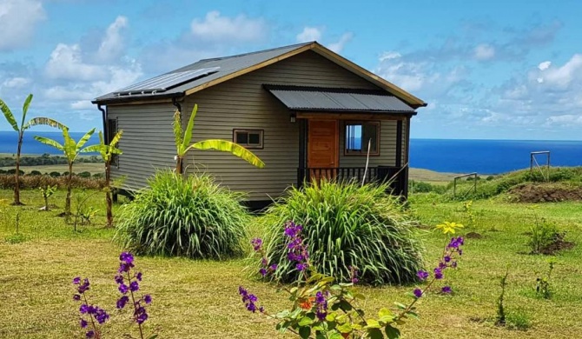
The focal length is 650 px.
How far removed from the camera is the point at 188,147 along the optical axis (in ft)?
50.4

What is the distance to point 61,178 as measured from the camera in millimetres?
26250

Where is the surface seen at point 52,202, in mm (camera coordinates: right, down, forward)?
(-7280, 995, 19781)

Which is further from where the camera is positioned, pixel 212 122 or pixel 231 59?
pixel 231 59

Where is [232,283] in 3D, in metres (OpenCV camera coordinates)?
(-0.76, 1.48, 8.41)

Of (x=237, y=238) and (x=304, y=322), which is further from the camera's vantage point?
(x=237, y=238)

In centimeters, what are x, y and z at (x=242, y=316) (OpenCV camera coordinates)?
(-51, 154, 679)

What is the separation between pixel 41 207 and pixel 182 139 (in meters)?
5.36

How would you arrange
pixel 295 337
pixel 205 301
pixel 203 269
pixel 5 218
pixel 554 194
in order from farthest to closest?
pixel 554 194, pixel 5 218, pixel 203 269, pixel 205 301, pixel 295 337

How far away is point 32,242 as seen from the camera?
11648 mm

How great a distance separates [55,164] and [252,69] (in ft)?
138

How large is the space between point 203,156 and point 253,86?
2.27 m

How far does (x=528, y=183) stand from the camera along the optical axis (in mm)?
24188

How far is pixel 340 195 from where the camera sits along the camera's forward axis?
8781 millimetres

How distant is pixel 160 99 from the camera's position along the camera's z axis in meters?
16.8

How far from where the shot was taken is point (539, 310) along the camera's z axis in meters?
7.59

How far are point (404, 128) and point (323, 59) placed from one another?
10.9ft

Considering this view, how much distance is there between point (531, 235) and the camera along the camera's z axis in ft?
45.5

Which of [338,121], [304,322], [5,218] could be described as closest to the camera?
[304,322]

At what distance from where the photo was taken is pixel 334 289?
4156mm

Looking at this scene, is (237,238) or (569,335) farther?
(237,238)

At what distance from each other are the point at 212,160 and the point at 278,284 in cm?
851

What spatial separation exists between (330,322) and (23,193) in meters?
21.2
